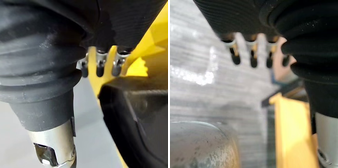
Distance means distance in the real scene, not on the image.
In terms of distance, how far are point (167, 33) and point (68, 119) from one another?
0.190m

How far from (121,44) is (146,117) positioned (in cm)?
7.4

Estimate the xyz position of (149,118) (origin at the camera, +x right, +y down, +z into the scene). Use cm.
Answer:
(6.2, 3.2, 9.7)

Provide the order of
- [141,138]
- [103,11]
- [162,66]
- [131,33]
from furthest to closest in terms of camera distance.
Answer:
1. [162,66]
2. [141,138]
3. [131,33]
4. [103,11]

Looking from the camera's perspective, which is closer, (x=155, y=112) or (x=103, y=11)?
(x=103, y=11)

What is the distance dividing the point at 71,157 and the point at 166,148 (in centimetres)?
8.3

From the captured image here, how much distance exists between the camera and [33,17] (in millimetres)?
37

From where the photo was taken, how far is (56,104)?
66 millimetres

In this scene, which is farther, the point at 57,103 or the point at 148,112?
the point at 148,112

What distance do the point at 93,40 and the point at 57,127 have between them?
0.069m

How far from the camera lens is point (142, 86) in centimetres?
10.6

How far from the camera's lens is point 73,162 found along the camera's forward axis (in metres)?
0.090

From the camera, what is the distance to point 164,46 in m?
0.167

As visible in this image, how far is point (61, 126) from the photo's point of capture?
0.076m

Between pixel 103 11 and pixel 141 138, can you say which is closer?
pixel 103 11

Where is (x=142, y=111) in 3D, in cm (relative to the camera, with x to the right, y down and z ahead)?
(5.9, 2.8, 10.4)

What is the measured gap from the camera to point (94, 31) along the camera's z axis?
64mm

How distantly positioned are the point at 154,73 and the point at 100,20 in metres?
0.172

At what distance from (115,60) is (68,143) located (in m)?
0.112

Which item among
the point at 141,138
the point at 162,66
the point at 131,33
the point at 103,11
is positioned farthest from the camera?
the point at 162,66

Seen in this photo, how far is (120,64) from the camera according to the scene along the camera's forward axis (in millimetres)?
143

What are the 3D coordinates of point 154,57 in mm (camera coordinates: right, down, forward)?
(122, -45, 181)

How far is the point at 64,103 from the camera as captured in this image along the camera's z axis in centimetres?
6.8
